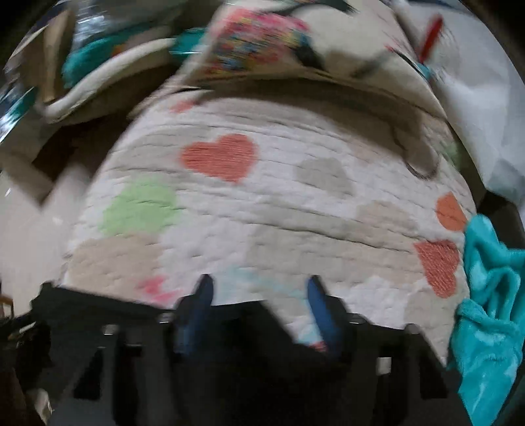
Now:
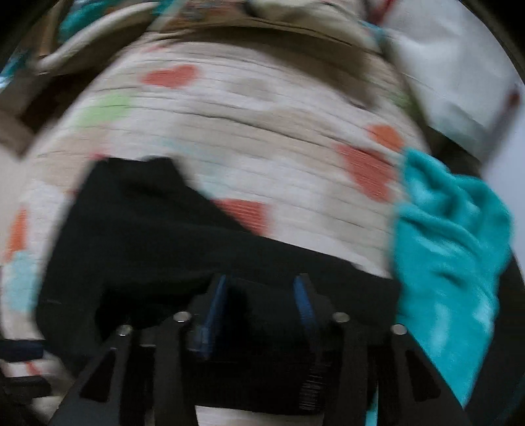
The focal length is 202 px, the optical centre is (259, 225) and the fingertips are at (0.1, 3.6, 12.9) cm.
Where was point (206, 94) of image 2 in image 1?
[277, 191]
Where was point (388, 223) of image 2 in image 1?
[452, 315]
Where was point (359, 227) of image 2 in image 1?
[430, 329]
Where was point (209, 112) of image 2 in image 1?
[288, 222]
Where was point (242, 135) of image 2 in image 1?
[333, 256]
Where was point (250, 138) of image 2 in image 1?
[341, 259]
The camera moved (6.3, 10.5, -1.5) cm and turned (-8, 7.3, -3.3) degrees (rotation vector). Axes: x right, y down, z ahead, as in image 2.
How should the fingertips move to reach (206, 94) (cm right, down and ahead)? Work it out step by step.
In image 1: (277, 191)
Lens distortion: too large to triangulate
Depth by eye: about 21.4 cm
Right of the camera: about -6.9 cm
Down from the camera: about -17.0 cm
From the fingertips = (right, down, depth) - fingertips = (-6.9, -17.0, 21.4) - (0.1, 3.6, 12.9) = (-7.0, -20.6, 8.5) cm
Between the fingers? no
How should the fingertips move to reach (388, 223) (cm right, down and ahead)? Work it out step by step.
In image 1: (452, 315)
Lens distortion: too large to triangulate
Depth by eye: about 20.5 cm
Right of the camera: about 15.4 cm
Down from the camera: about -0.2 cm
From the fingertips = (right, down, depth) - fingertips = (15.4, -0.2, 20.5) - (0.1, 3.6, 12.9) = (15.3, -3.8, 7.6) cm
Between the fingers? no
